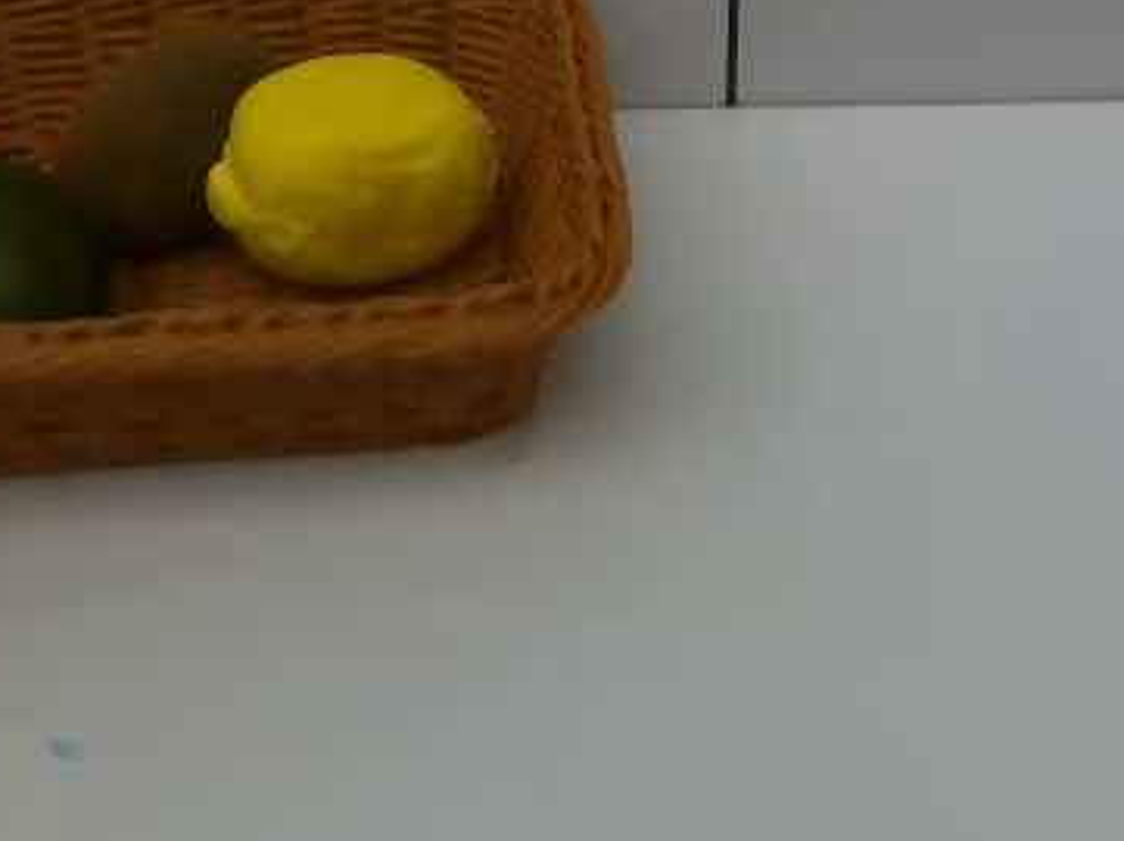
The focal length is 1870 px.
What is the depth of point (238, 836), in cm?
45.8
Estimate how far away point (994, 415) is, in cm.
56.3
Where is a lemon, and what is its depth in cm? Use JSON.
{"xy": [356, 179], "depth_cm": 54.1}
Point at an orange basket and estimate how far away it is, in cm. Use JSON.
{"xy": [216, 359], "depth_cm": 48.1}
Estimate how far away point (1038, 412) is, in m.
0.564
